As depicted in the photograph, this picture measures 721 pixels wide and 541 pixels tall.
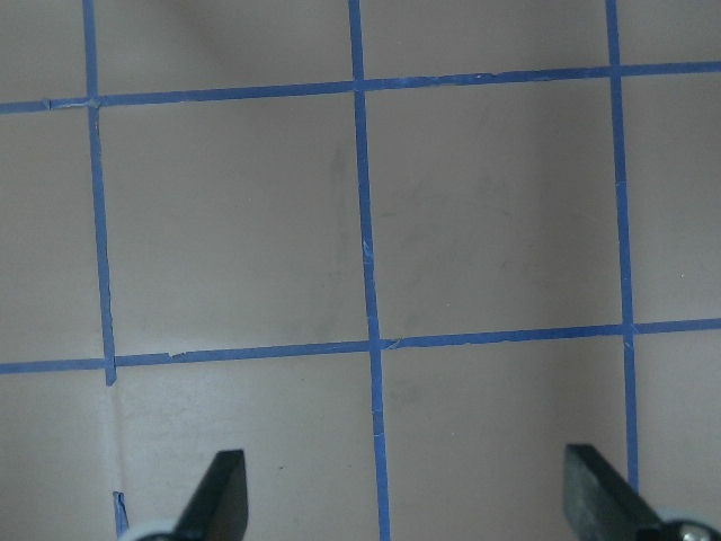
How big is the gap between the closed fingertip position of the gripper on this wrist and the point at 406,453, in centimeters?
35.1

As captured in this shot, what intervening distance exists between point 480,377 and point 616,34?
34.1 cm

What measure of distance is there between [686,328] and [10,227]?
63.5cm

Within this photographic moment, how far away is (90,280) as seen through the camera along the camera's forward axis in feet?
1.583

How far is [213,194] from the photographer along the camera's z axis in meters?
0.481

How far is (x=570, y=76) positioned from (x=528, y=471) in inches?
14.57

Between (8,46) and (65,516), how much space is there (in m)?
0.439

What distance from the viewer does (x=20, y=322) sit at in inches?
19.03

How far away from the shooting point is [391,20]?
0.479 m

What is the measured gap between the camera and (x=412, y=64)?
480mm

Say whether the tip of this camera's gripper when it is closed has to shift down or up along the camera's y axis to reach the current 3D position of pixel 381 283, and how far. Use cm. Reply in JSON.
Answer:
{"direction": "up", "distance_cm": 4.6}

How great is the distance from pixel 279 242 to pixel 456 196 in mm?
169

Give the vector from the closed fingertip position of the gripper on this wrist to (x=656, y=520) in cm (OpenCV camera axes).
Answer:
(5.1, -0.5, -4.9)

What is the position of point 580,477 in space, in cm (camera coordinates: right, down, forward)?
(5.6, 5.3, 13.3)

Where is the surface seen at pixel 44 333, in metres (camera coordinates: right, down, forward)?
(-0.295, 0.058, 0.484)

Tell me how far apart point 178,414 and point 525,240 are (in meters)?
0.360

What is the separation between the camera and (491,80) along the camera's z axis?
48.1 cm

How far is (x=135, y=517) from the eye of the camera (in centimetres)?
49.0

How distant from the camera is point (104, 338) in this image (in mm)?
484

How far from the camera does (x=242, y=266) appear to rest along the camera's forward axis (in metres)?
0.484

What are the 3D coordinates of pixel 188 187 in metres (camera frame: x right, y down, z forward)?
(-0.160, -0.076, 0.481)

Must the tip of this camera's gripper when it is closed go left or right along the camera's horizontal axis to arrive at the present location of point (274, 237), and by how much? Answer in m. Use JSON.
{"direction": "left", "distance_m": 0.093}
